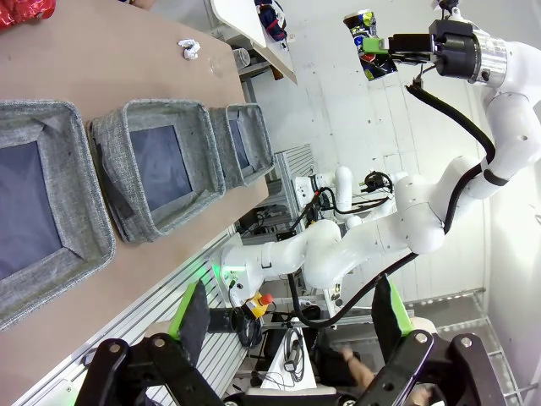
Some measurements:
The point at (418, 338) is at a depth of 0.09 meters.
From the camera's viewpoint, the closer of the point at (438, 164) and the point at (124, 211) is the point at (124, 211).
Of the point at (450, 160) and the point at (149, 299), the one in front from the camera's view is the point at (149, 299).
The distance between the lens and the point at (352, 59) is 3.21 meters.
